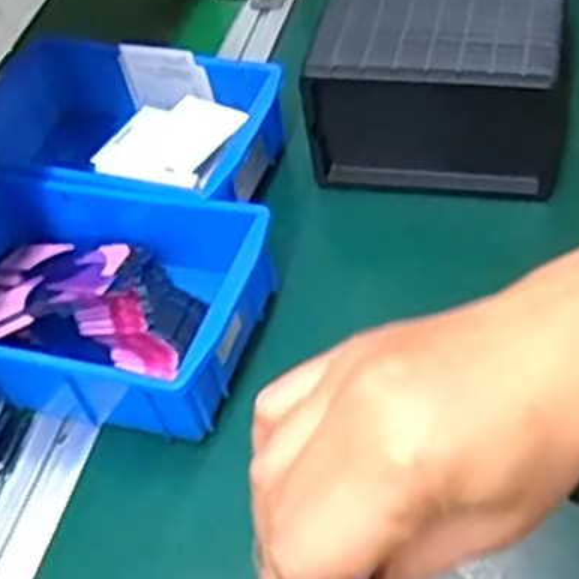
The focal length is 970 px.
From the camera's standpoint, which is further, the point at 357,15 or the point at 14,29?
the point at 357,15

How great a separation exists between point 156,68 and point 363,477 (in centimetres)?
49.0

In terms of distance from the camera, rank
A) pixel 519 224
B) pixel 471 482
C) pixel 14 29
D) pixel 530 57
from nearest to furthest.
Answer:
pixel 471 482 < pixel 14 29 < pixel 530 57 < pixel 519 224

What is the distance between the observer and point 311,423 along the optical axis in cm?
29.0

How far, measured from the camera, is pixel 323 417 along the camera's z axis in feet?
0.935

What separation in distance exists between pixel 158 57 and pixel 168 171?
109 mm

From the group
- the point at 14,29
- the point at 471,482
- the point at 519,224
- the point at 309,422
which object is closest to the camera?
the point at 471,482

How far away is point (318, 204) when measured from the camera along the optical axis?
70.5cm

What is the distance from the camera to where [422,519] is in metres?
0.258

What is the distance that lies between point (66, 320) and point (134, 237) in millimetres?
75

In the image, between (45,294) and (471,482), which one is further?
(45,294)

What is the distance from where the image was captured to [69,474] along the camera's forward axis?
22.02 inches

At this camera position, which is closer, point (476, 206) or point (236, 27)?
point (476, 206)

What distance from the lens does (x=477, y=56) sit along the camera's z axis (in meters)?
0.592

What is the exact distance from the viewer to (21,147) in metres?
0.712

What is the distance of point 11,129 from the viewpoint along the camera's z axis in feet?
2.304

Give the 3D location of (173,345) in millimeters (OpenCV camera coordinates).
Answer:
(-67, 33, 580)

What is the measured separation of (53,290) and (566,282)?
1.231 ft

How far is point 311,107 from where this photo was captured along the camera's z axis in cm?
63.3

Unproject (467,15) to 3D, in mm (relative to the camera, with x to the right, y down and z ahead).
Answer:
(115, -177, 619)

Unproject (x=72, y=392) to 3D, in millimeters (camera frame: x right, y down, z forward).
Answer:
(-115, 55, 543)

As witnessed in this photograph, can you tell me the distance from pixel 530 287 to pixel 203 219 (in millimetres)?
316

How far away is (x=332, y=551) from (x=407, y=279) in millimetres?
472
